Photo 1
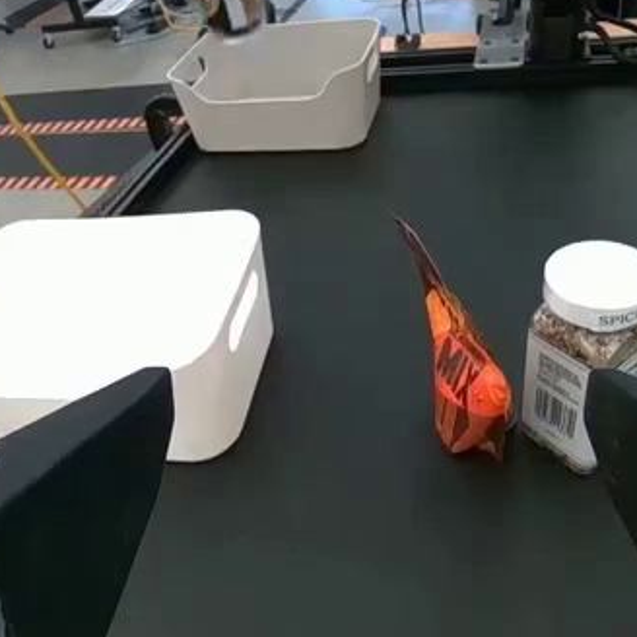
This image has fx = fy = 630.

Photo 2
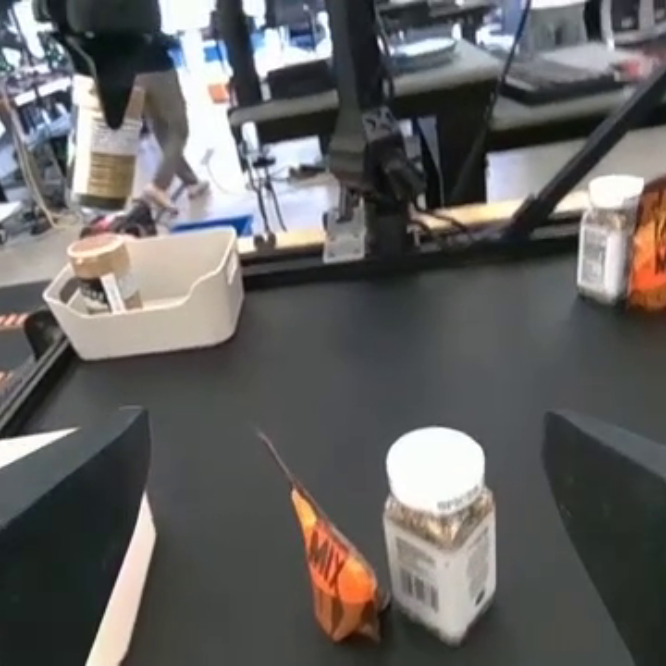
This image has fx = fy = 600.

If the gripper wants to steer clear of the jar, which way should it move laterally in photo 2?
Left
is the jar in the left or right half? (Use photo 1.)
Right
